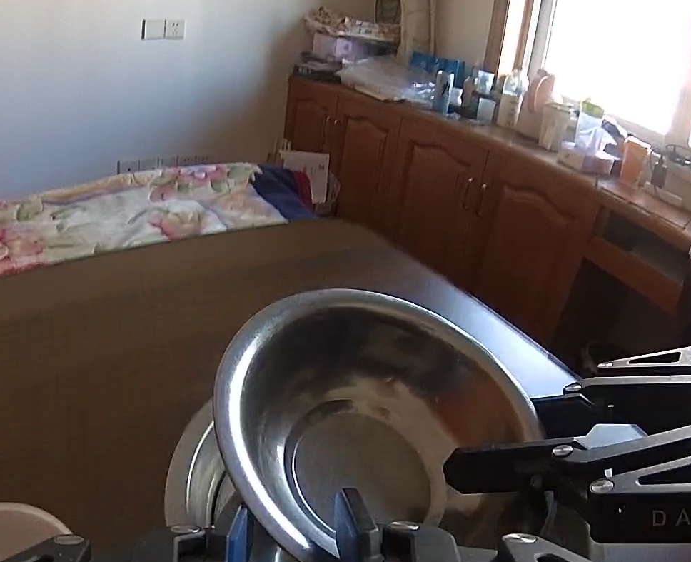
Find out if the surface at (637, 555) is farther than 0.13 m from the camera

Yes

Need the camera-distance difference: the surface at (298, 31) minus the surface at (88, 0). Roughly is fine.

0.6 m

Taking 0.6 m as the threshold, is the surface at (604, 348) beyond it from the camera?

Yes

Pick the farther one: the surface at (593, 453) or the surface at (103, 131).

The surface at (103, 131)

What's the depth to the surface at (87, 482)? Roughly is fine.

0.2 m

